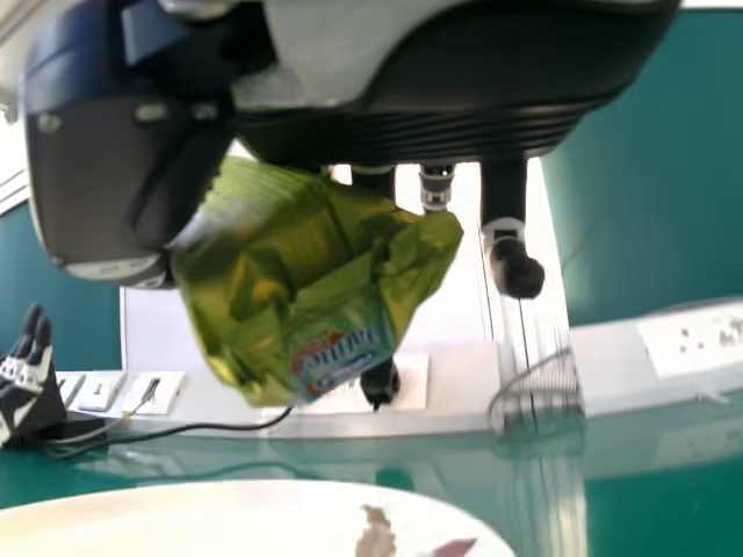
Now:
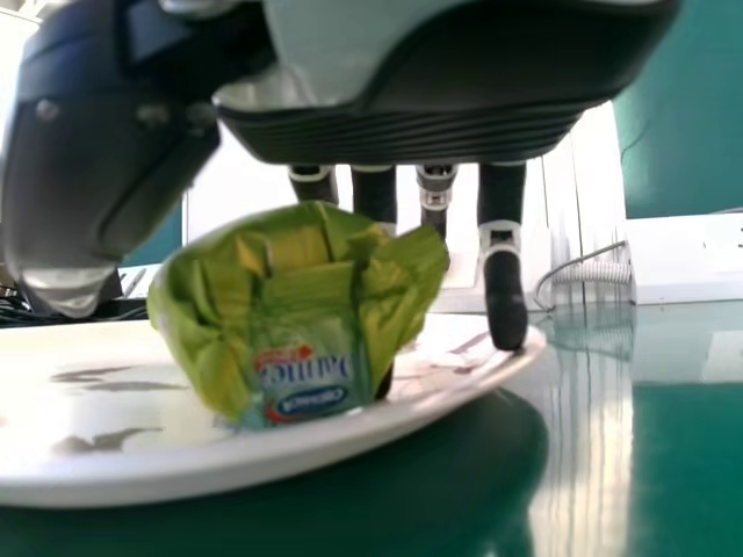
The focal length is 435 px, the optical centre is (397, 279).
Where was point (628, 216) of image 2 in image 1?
[571, 324]
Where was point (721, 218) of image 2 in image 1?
[661, 322]
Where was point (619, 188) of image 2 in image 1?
[561, 297]
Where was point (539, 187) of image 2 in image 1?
[483, 301]
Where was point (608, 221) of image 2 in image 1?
[552, 330]
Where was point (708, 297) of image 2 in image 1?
[654, 404]
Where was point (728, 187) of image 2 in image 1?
[666, 288]
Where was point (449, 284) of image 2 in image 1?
[403, 409]
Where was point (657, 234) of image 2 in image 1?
[600, 344]
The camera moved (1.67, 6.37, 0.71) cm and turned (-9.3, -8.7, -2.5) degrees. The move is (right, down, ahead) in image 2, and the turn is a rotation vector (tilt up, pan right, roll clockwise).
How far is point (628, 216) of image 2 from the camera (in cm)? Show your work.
Same point in image 1: (571, 324)
Lens distortion: too large to triangulate
Depth by eye ≈ 49.2 cm
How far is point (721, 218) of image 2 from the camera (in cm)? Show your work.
Same point in image 1: (661, 322)
Lens distortion: too large to triangulate
Depth by eye ≈ 41.0 cm
